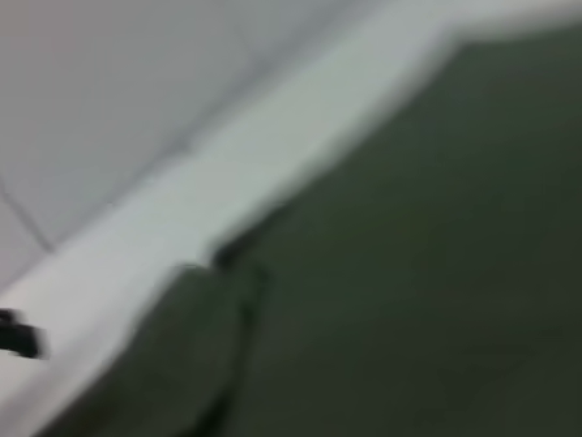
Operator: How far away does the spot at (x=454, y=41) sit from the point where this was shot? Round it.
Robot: About 91 centimeters.
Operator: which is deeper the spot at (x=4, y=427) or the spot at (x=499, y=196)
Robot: The spot at (x=4, y=427).
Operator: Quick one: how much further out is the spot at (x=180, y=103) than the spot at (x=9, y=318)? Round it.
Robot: About 45 centimeters.
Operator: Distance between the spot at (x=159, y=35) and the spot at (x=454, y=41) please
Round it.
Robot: About 37 centimeters.
